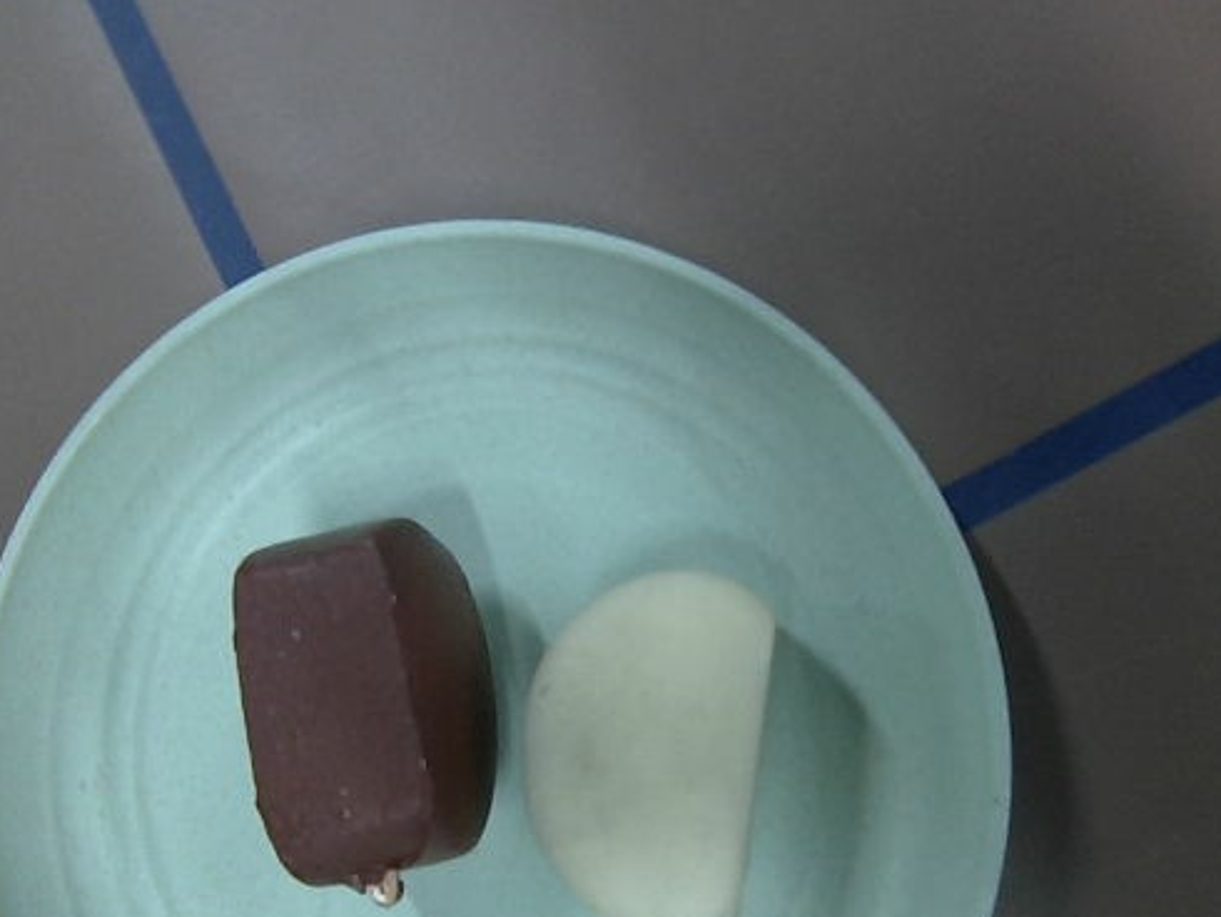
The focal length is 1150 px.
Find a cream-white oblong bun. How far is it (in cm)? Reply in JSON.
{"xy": [646, 701], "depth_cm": 19.5}
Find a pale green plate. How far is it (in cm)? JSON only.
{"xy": [574, 402], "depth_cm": 23.3}
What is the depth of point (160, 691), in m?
0.24
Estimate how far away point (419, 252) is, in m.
0.22
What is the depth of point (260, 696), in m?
0.20
